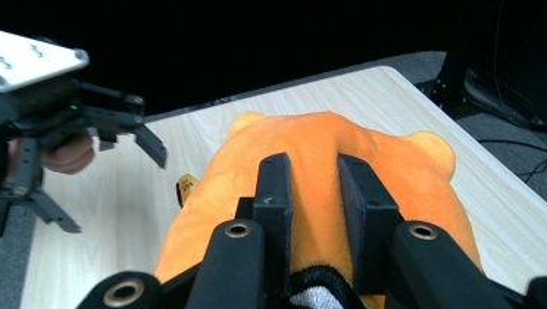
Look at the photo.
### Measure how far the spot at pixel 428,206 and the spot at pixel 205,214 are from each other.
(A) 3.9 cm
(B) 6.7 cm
B

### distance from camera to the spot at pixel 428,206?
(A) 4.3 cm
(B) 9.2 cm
B

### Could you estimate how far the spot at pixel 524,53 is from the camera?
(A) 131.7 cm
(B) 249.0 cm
A

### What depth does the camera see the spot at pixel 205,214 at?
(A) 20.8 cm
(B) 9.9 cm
B

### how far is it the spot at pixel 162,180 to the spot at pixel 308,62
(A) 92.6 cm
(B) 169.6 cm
A

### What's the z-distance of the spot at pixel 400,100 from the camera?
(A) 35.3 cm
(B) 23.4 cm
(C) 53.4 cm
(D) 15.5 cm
C

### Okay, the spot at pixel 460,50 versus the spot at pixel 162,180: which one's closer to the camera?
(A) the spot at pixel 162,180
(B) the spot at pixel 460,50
A

